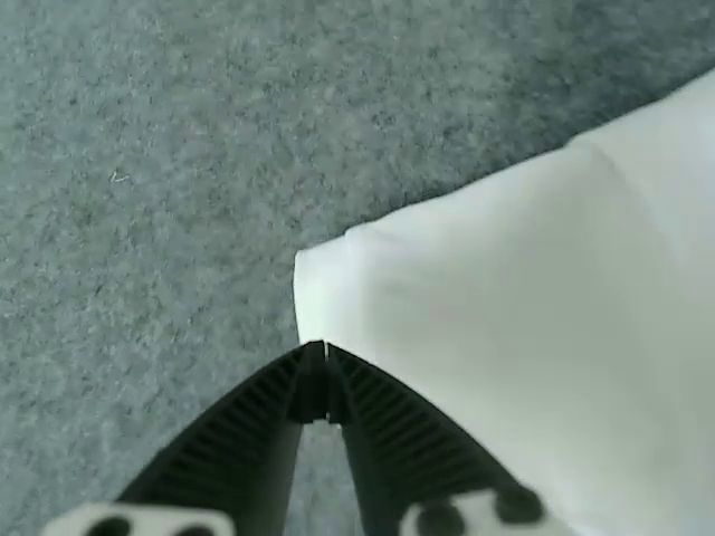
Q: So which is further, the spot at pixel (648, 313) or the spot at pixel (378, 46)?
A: the spot at pixel (378, 46)
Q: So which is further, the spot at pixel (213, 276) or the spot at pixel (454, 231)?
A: the spot at pixel (213, 276)
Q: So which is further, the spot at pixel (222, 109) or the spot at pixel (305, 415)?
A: the spot at pixel (222, 109)
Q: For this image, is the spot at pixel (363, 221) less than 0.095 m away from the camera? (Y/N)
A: N
